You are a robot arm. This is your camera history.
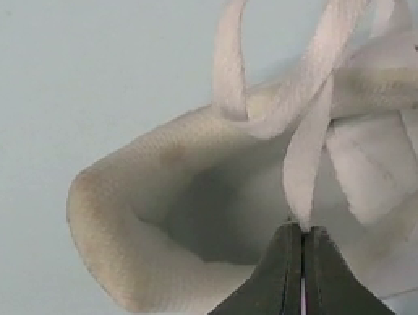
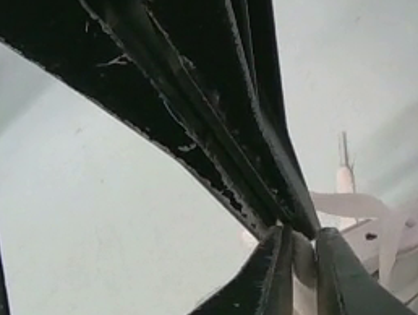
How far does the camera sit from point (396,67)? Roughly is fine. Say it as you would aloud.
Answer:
Thirty centimetres.
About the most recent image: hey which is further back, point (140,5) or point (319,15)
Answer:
Point (319,15).
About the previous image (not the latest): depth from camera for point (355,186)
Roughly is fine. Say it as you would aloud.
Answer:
Twenty centimetres.
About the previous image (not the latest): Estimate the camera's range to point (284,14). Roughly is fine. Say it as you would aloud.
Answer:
Twenty-nine centimetres.
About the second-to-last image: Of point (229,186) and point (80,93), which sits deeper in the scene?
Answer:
Point (80,93).
